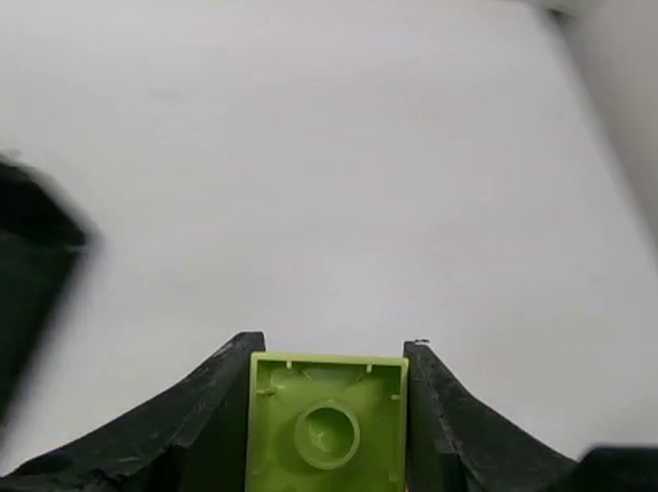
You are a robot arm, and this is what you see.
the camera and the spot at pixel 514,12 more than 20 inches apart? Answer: yes
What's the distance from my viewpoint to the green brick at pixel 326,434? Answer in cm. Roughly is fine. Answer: 12 centimeters
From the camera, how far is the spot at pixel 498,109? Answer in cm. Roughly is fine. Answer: 70 centimeters
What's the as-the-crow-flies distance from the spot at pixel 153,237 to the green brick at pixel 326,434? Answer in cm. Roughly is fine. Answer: 38 centimeters
